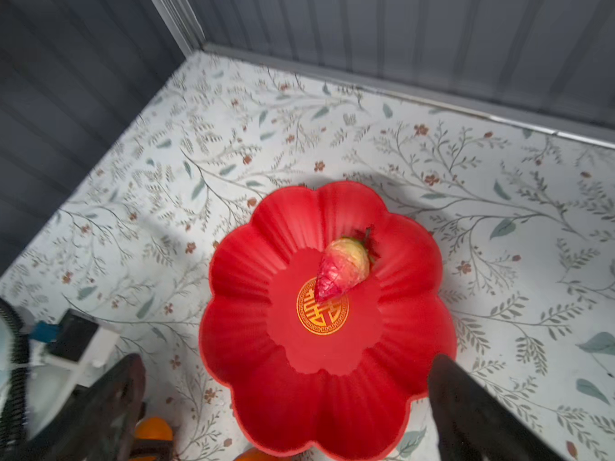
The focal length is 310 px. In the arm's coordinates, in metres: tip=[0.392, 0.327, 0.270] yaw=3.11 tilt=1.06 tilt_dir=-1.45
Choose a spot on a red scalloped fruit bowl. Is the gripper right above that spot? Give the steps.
Red scalloped fruit bowl: pixel (322, 369)
Spot straight below the gripper: (350, 395)
Offset right in the picture ≈ -0.027 m
Offset up in the picture ≈ 0.023 m
Picture right, in the arm's axes = (cos(yaw), sin(yaw)) = (cos(3.11), sin(3.11)) = (-1.000, 0.032)
Picture up, in the arm's axes = (-sin(yaw), cos(yaw)) = (-0.032, -1.000)
Move = offset right * picture right + offset up * picture up = -0.027 * (-1.000, 0.032) + 0.023 * (-0.032, -1.000) = (0.026, -0.024) m
Target = tip + move = (0.392, 0.327) + (0.026, -0.024) = (0.418, 0.303) m
Distance to move = sqrt(0.026^2 + (-0.024)^2) = 0.035 m
Lined up (within 0.02 m)? 0.035 >= 0.02, so no
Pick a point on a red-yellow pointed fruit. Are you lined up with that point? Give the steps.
Red-yellow pointed fruit: pixel (343, 270)
Spot straight below the gripper: (350, 395)
Offset right in the picture ≈ 0.008 m, ignoring height (the point only appears left of the landing spot because of the viewpoint)
Offset up in the picture ≈ 0.101 m
Picture right, in the arm's axes = (cos(yaw), sin(yaw)) = (cos(3.11), sin(3.11)) = (-1.000, 0.032)
Picture up, in the arm's axes = (-sin(yaw), cos(yaw)) = (-0.032, -1.000)
Move = offset right * picture right + offset up * picture up = 0.008 * (-1.000, 0.032) + 0.101 * (-0.032, -1.000) = (-0.011, -0.101) m
Target = tip + move = (0.392, 0.327) + (-0.011, -0.101) = (0.381, 0.226) m
Distance to move = sqrt((-0.011)^2 + (-0.101)^2) = 0.102 m
Lined up (within 0.02 m)? 0.102 >= 0.02, so no
